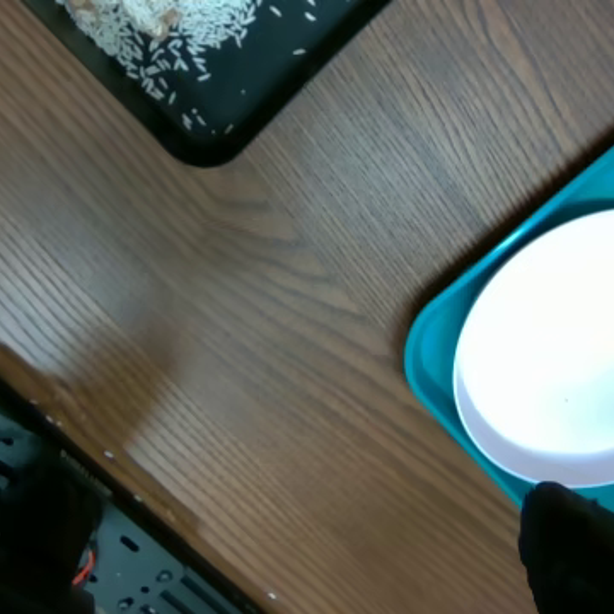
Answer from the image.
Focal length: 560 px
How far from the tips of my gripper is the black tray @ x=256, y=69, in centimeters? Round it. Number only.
26
